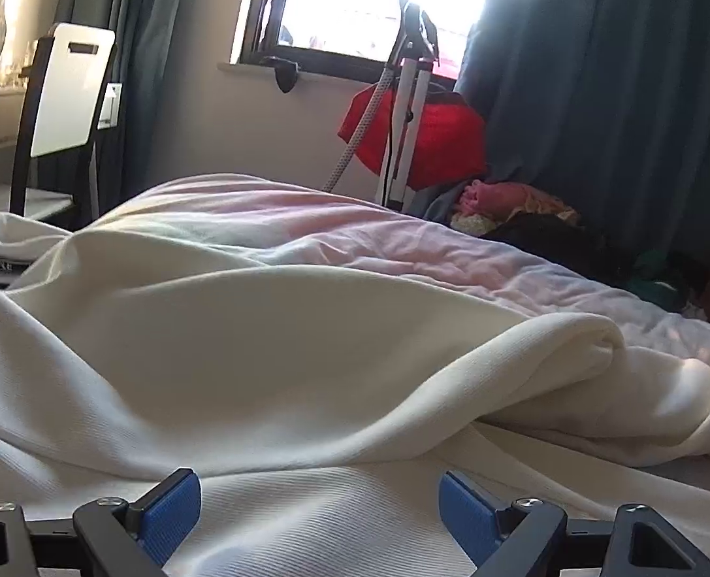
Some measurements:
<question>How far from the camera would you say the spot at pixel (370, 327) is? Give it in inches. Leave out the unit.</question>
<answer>10.6</answer>
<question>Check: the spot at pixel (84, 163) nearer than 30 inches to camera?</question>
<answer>no</answer>
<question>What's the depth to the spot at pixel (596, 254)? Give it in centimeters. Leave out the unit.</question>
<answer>114.3</answer>
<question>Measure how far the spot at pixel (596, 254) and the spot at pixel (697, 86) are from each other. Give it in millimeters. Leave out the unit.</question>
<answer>980</answer>
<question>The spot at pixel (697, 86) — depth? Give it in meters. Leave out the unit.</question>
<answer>1.364</answer>
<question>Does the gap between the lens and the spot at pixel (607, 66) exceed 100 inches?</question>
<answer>no</answer>
